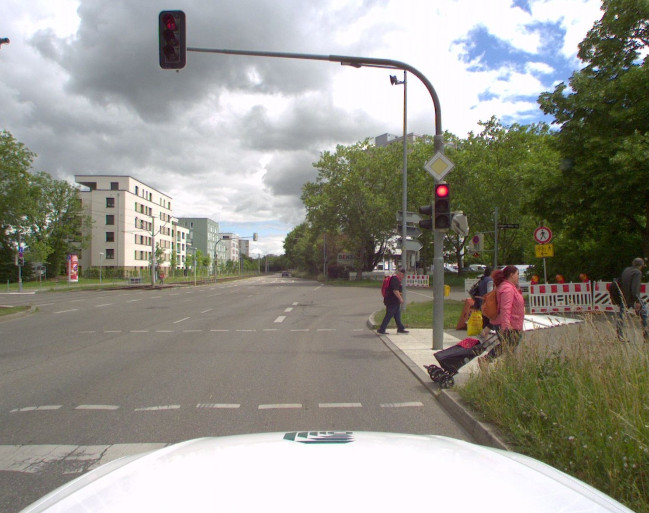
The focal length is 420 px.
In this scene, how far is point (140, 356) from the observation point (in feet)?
25.1

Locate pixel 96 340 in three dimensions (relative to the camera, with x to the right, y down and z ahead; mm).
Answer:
(-5288, 1914, 9574)

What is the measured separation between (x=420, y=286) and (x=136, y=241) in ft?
189

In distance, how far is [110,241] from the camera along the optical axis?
70.9 meters

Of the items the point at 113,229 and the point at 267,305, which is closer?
the point at 267,305

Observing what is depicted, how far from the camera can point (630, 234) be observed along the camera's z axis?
18.8 m

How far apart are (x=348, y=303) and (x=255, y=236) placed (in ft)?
116

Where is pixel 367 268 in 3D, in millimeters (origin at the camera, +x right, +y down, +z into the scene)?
(5342, 1575, 53742)

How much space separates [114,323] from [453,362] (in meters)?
10.9

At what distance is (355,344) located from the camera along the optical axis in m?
8.80

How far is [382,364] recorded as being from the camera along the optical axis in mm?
6916

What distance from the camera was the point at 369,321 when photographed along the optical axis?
38.1ft

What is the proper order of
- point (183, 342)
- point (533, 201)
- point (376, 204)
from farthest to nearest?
point (376, 204), point (533, 201), point (183, 342)

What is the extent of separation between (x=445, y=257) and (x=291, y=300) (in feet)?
134

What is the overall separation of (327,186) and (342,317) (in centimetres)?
3398

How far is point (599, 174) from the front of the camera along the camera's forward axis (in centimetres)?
1478

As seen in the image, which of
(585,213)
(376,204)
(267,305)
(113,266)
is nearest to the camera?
(267,305)

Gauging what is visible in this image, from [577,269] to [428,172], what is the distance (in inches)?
536

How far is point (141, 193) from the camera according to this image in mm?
78293

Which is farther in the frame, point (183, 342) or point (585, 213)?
point (585, 213)

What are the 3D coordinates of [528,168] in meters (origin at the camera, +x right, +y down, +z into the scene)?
(9.28, -3.94, 19.81)

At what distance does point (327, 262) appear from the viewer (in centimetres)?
5119

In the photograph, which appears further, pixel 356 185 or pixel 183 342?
pixel 356 185
